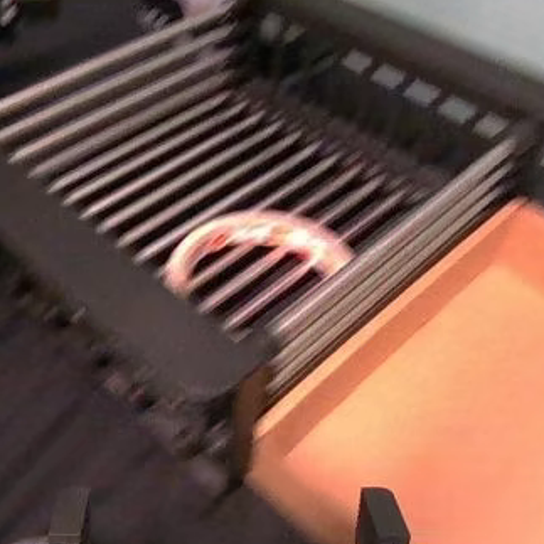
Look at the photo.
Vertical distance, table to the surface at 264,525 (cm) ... 0.0
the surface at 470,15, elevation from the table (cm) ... 6.8
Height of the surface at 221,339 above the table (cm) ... 8.6
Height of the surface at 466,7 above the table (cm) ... 7.1
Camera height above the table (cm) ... 25.6
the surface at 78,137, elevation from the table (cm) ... 3.2
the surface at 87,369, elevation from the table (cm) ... 0.0
